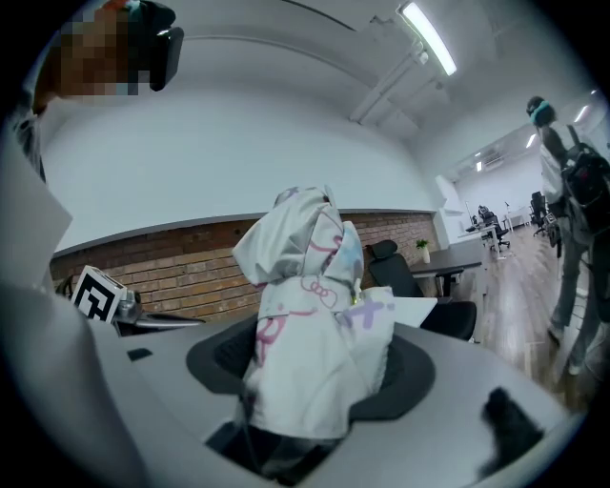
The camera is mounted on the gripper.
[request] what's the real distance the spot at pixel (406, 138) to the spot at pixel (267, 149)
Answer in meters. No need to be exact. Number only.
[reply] 3.23
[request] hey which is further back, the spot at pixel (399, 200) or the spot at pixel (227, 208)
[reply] spot at pixel (399, 200)
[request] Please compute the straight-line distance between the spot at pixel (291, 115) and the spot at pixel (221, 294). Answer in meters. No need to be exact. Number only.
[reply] 1.58
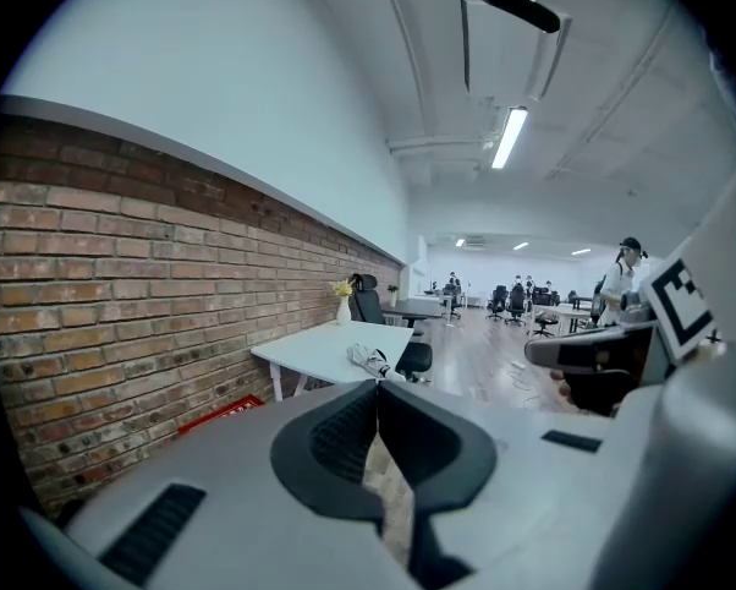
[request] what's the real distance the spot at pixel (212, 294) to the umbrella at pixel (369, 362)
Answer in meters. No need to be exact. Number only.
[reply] 0.63
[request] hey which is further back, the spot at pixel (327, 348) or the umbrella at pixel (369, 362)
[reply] spot at pixel (327, 348)
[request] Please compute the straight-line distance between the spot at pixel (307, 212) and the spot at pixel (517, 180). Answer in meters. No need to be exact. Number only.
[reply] 4.23
